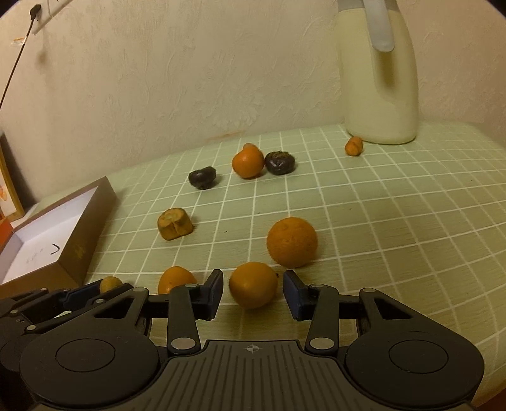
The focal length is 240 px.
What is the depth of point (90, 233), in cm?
26.1
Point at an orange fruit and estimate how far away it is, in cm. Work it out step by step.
Pixel: (292, 239)
Edges: (267, 250), (316, 234)
Size in pixels = √((316 - 267)² + (250 - 234)²) = 52 px
True size ≈ 3.8 cm
Depth = focal length × true size / size in pixels = 240 × 3.8 / 52 = 17.5 cm
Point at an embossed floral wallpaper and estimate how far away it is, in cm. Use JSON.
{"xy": [120, 83], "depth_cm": 38.3}
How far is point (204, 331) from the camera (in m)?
0.15
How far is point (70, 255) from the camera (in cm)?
20.6
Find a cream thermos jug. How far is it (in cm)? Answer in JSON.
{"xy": [376, 53], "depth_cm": 22.3}
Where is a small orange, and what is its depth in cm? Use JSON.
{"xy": [176, 276], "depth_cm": 16.6}
